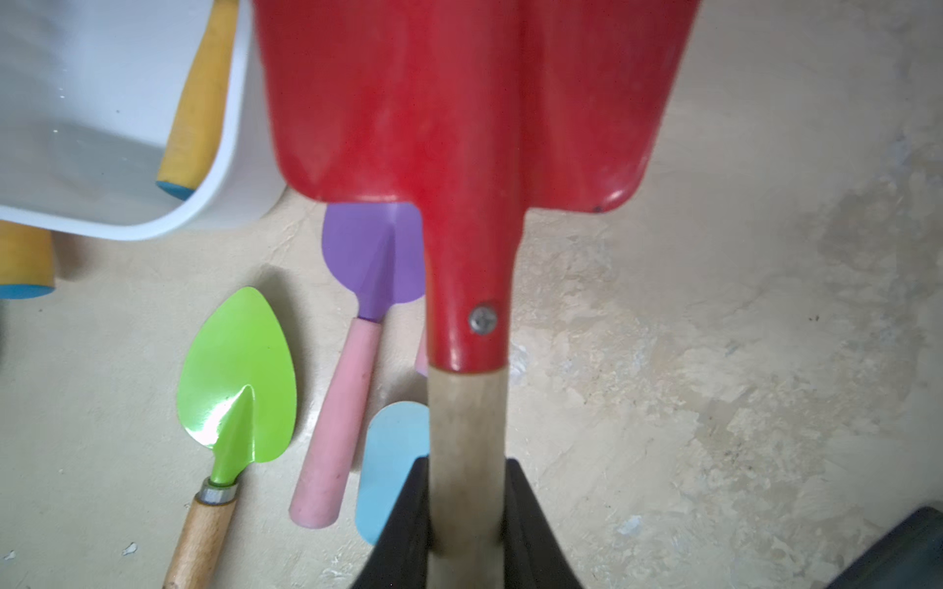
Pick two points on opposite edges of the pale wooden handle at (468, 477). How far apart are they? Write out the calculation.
Physical span ≈ 1.6 cm
Edges: (429, 477), (504, 477)
Span in the image = 504 - 429 = 75 px
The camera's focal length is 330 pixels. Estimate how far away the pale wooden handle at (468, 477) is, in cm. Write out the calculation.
Distance from the camera = focal length · physical span / span in the image = 330 · 1.6 / 75 = 7.0 cm
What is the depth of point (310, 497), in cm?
17.5
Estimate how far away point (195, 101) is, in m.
0.168
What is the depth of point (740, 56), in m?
0.198
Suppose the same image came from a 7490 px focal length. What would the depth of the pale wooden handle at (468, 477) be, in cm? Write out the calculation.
Distance from the camera = focal length · physical span / span in the image = 7490 · 1.6 / 75 = 159.8 cm
